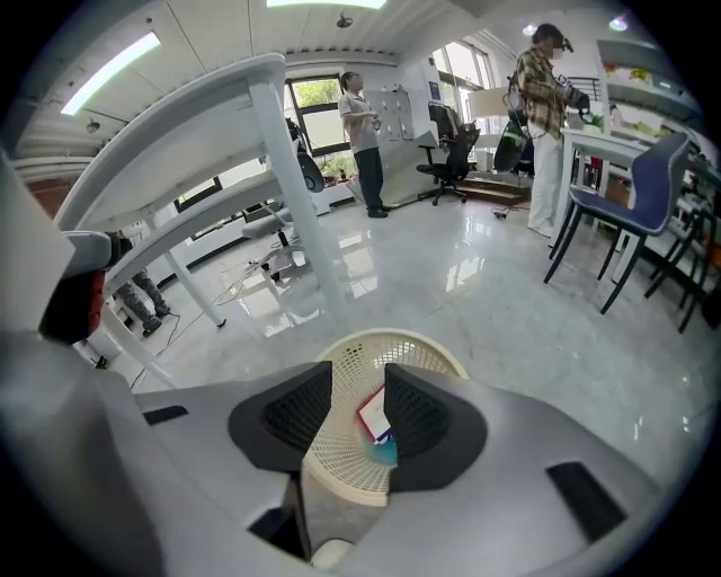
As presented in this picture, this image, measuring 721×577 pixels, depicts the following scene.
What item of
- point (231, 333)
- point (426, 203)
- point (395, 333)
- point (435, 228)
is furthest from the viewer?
point (426, 203)

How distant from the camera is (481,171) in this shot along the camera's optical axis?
231.5cm

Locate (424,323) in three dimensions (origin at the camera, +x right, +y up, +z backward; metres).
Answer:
(0.251, -0.150, -0.597)

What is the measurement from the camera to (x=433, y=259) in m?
0.94

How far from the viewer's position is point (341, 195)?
9.744ft

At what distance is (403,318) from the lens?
0.64 meters

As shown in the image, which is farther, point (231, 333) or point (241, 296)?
point (241, 296)

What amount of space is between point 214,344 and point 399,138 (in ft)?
11.83

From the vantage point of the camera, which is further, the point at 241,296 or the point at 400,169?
the point at 400,169

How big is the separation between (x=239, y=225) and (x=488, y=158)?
4662mm

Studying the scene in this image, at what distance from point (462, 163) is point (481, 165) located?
1531 millimetres

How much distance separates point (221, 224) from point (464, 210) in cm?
373.5

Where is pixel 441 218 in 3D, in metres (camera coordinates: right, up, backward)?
(0.815, 0.626, -1.481)

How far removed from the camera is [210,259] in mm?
2410

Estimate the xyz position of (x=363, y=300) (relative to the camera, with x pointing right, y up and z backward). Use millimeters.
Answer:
(34, -78, -784)

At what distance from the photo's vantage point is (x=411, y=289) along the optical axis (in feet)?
2.53

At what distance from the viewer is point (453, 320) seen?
57.4cm

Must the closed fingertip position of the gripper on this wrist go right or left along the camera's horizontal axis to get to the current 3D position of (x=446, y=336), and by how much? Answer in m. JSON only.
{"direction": "right", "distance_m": 0.316}

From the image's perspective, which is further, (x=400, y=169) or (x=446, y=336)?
(x=400, y=169)

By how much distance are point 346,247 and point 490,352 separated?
1.16 meters

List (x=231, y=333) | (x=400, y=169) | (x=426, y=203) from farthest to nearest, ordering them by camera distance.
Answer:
(x=400, y=169), (x=426, y=203), (x=231, y=333)

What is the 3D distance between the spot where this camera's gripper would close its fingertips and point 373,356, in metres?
0.26

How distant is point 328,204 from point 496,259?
2.75m

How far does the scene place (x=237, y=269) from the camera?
1567mm

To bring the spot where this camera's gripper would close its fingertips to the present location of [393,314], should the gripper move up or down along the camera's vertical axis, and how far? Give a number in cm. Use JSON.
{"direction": "down", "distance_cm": 7.4}

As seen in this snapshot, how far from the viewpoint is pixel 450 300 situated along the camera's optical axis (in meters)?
0.66

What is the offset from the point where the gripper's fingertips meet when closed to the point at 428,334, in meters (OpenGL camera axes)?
(0.260, -0.124, -0.450)
